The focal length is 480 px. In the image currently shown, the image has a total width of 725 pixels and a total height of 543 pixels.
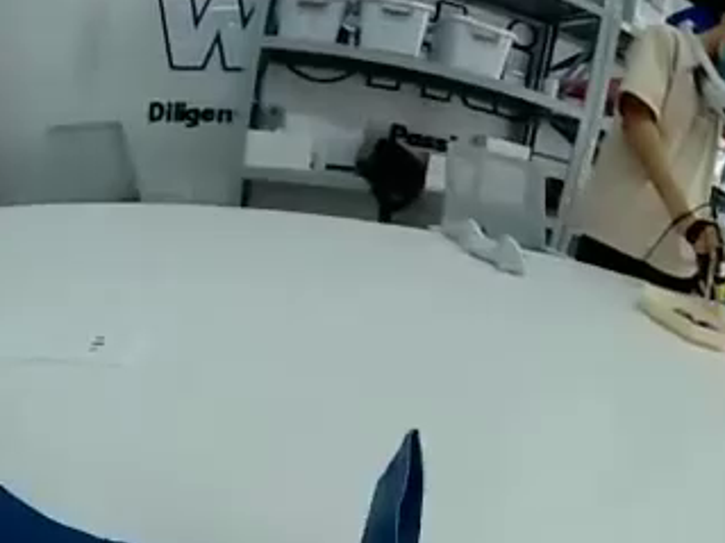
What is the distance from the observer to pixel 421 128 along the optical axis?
2.560 meters

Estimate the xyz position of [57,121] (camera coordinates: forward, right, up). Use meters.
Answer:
(2.108, -1.574, 0.901)

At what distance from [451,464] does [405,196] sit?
1743 mm

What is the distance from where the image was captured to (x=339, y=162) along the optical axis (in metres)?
2.259

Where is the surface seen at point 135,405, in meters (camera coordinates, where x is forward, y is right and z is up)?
(0.291, -0.155, -0.085)

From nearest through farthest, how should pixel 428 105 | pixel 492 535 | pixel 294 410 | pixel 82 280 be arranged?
pixel 492 535, pixel 294 410, pixel 82 280, pixel 428 105

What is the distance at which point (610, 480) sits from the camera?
29.6 cm

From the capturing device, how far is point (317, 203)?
6.585ft

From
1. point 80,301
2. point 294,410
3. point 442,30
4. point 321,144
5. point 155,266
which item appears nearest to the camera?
point 294,410

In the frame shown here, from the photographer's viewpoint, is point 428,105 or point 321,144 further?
point 428,105

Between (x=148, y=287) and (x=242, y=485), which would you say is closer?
(x=242, y=485)

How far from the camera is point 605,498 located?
27.5 centimetres

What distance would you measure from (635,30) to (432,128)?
4.097 ft

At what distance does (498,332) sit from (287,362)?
25.8cm

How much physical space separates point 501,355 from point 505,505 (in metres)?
0.226

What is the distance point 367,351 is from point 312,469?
169 millimetres

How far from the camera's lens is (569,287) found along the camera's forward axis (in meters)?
0.803

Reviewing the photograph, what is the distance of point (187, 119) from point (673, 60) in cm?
217.2

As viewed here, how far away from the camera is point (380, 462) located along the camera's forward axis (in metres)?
0.282

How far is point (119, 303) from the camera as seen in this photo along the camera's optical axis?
44.0cm

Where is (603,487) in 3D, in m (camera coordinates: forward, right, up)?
(0.286, 0.175, -0.145)

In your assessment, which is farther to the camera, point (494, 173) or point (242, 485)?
point (494, 173)

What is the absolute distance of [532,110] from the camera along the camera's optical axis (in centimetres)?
255.8
